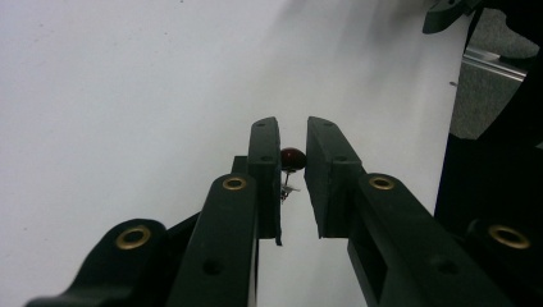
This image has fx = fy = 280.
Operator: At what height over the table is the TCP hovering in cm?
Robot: 8 centimeters.
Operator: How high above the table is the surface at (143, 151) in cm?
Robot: 0 centimeters.
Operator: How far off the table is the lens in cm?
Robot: 19 centimeters.
